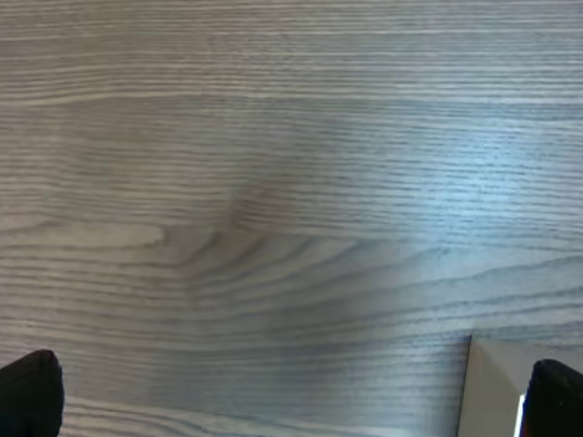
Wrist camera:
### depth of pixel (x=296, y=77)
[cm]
Roughly 30.9 cm.

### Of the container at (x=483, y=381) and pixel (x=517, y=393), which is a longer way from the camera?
The container at (x=483, y=381).

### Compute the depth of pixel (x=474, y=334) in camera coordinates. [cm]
Roughly 29.9 cm.

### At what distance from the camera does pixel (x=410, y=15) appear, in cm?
Roughly 29.8 cm.

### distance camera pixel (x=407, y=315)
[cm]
Roughly 30.4 cm.

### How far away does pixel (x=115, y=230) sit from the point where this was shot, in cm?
Roughly 32.8 cm.

